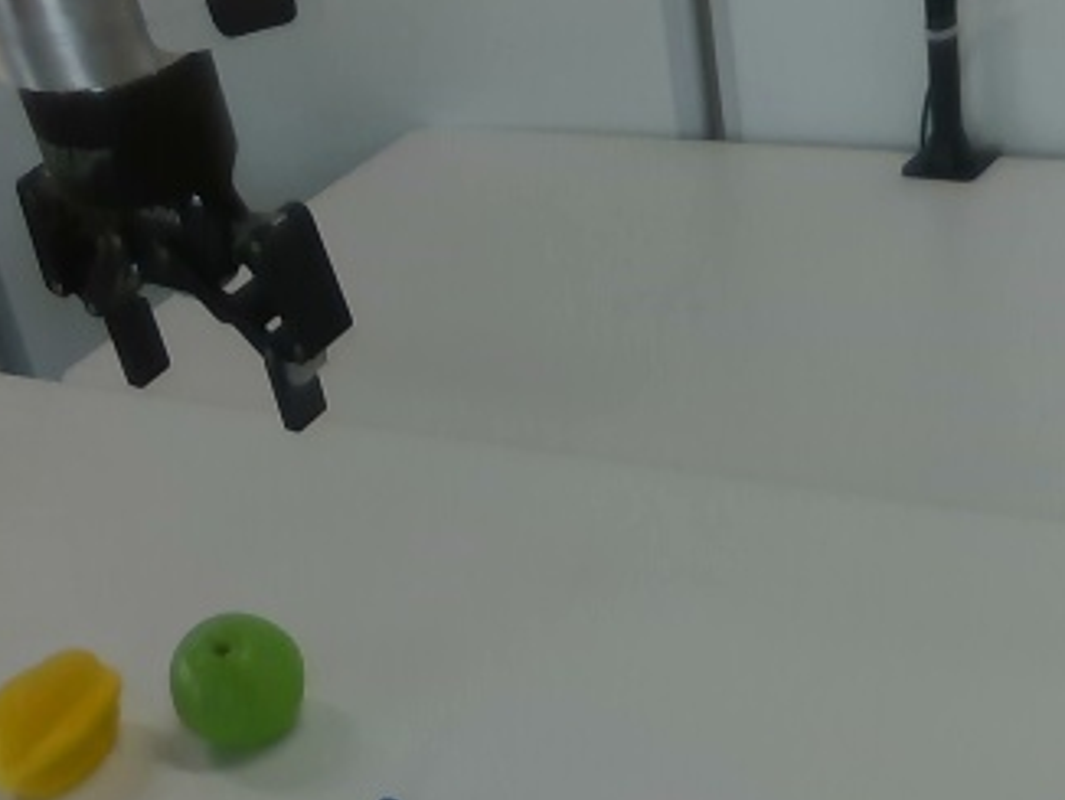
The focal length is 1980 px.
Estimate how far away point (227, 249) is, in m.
0.799
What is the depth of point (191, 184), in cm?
77.9
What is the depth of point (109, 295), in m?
0.847
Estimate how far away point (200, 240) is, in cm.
79.9
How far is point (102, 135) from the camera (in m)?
0.755
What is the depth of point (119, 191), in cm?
77.0
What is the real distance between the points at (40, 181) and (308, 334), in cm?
14.1
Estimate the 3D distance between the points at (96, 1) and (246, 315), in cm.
14.3
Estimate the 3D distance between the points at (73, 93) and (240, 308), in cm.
10.7
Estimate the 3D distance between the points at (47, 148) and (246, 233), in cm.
8.2
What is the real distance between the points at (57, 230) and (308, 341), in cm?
13.5
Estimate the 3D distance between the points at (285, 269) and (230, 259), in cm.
3.3
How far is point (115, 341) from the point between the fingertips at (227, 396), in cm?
5.5
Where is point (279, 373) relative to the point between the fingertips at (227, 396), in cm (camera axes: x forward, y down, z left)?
-4.9, -0.5, -3.3
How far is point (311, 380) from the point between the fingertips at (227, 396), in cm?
6.1
